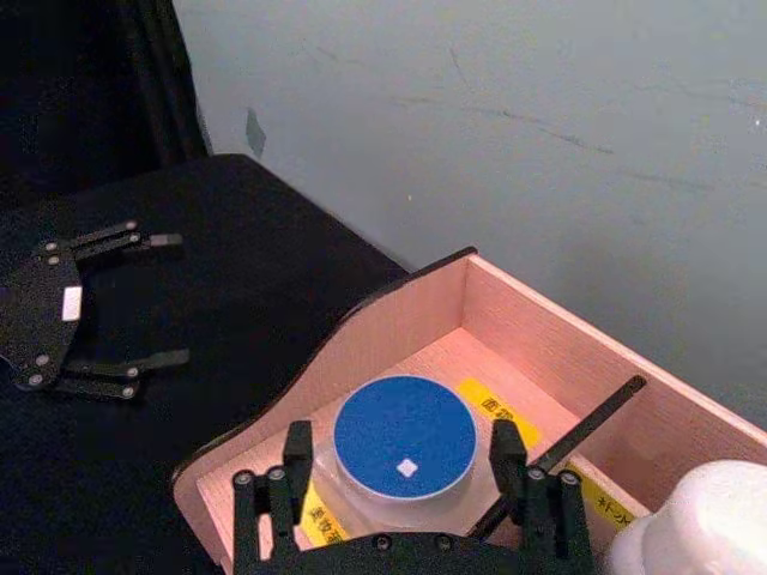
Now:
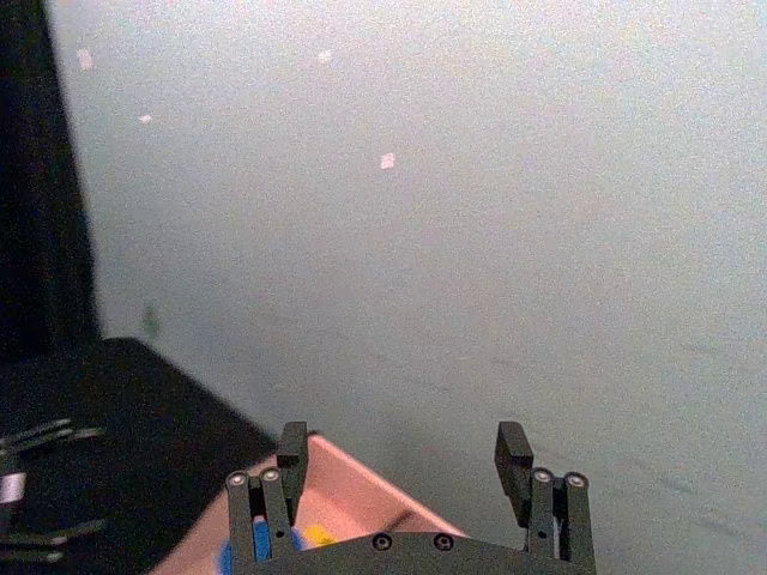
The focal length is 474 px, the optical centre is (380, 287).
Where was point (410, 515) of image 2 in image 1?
[643, 383]
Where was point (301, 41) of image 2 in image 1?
out of view
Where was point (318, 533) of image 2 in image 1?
[476, 394]
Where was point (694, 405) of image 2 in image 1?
out of view
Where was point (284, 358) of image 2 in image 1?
[416, 159]
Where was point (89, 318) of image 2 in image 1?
[195, 135]
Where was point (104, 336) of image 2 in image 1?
[214, 155]
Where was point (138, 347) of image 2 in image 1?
[245, 163]
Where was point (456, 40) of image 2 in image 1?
out of view
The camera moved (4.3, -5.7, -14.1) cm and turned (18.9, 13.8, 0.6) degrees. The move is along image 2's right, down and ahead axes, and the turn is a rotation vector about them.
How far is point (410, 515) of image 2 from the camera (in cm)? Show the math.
In image 1: (643, 383)
Lens distortion: small
Without the rotation = (643, 383) rotated by (-18.9, -13.8, -0.6) degrees = (532, 542)
Shift in x = 532 - 410 = 122 px
Pixels from centre = 532 - 380 = 152 px
Depth = (focal length * move right - pixels from centre * move ahead) / shift = (474 * 4.3 - 152 * (-14.1)) / 122 = (2038.2 - (-2143.2)) / 122 = 4181.4 / 122 = 34.3 cm
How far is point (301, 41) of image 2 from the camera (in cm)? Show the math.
In image 1: out of view, so can't triangulate
Depth ≈ 43.9 cm
